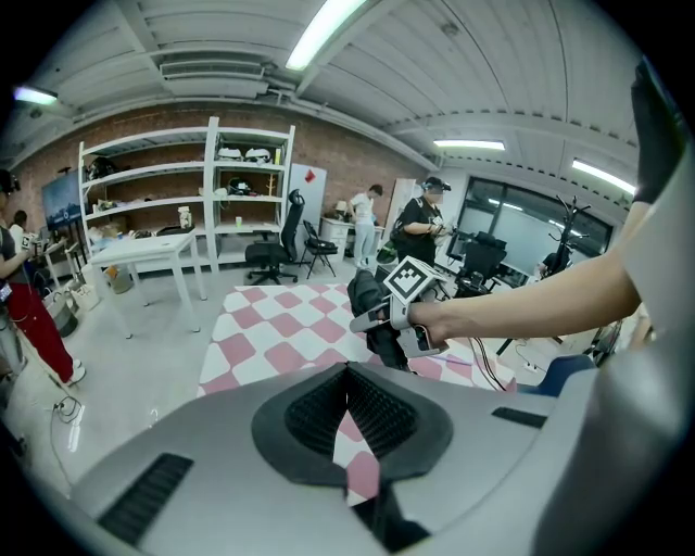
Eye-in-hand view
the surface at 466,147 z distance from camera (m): 2.50
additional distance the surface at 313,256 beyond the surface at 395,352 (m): 2.57
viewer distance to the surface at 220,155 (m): 1.46
